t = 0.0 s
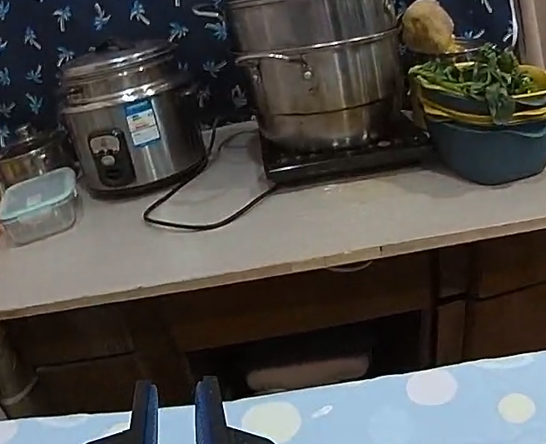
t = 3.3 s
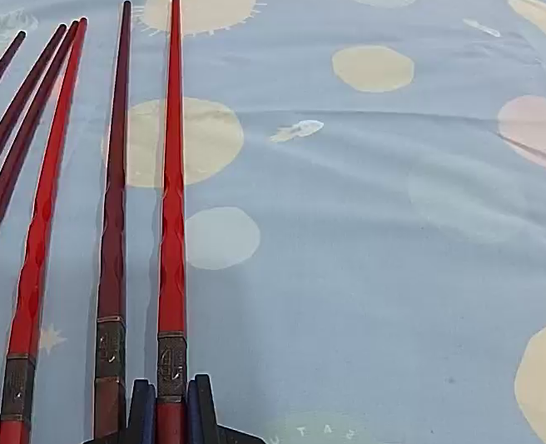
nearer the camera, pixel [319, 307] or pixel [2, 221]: pixel [319, 307]
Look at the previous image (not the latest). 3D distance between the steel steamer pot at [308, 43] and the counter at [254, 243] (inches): 12
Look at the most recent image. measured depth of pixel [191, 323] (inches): 5
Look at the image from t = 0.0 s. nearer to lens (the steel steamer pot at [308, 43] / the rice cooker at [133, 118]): steel steamer pot
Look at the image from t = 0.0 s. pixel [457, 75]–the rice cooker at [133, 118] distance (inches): 21
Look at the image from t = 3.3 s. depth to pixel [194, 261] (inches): 6
